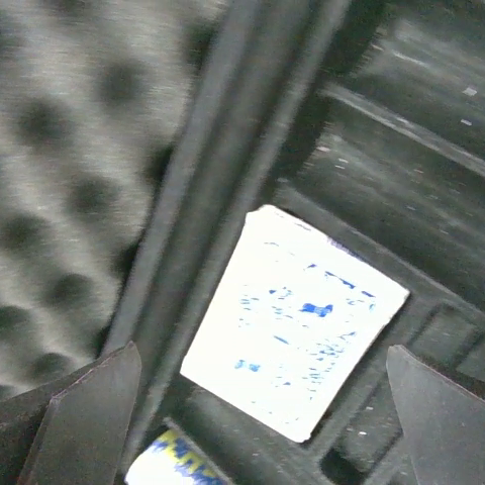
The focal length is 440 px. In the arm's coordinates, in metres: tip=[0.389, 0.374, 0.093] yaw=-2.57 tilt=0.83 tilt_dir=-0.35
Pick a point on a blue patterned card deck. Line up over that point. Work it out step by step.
Blue patterned card deck: at (302, 307)
Going straight down, the gripper lands at: (323, 324)
Error right in the image ≈ -0.008 m
Error up in the image ≈ 0.006 m
Image right, in the arm's axes = (cos(yaw), sin(yaw)) = (cos(-2.57), sin(-2.57)) = (-0.841, -0.541)
Image up, in the arm's axes = (-sin(yaw), cos(yaw)) = (0.541, -0.841)
Move = error right * image right + error up * image up = -0.008 * (-0.841, -0.541) + 0.006 * (0.541, -0.841) = (0.010, -0.001) m
New position = tip + move = (0.389, 0.374) + (0.010, -0.001) = (0.399, 0.373) m
Distance to move = sqrt(0.010^2 + (-0.001)^2) = 0.010 m
Lined up already (within 0.02 m)? 0.010 < 0.02, so yes
